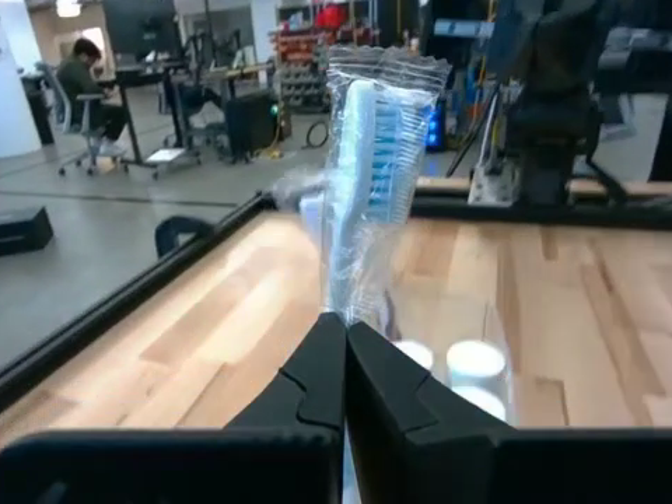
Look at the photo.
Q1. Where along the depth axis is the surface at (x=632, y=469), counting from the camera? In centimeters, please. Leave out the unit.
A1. 3.8

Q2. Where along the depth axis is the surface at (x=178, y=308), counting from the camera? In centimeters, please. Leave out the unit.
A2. 42.8

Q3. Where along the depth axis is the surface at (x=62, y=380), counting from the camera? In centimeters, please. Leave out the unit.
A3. 33.4

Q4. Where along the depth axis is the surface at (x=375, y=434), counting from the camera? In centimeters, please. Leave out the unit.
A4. 7.4

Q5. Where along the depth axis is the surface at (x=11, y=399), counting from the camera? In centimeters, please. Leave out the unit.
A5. 31.0

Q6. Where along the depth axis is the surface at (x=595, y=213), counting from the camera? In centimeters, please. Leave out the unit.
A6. 54.3

